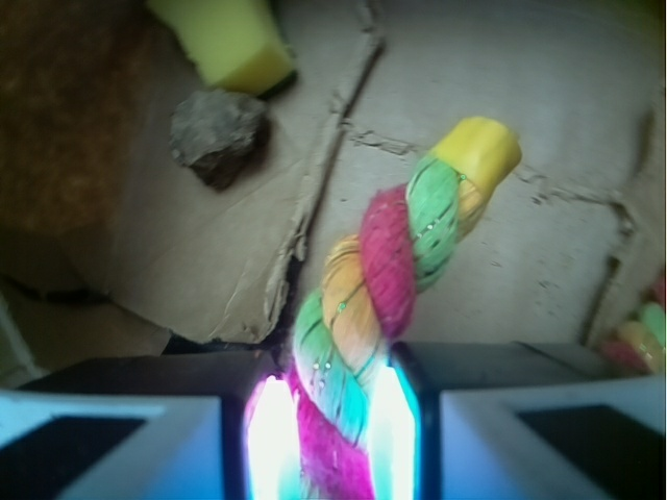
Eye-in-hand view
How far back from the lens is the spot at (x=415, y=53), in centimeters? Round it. It's about 13 cm away.
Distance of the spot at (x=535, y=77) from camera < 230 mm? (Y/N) Y.
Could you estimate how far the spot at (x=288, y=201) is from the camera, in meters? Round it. About 0.14 m from the camera.
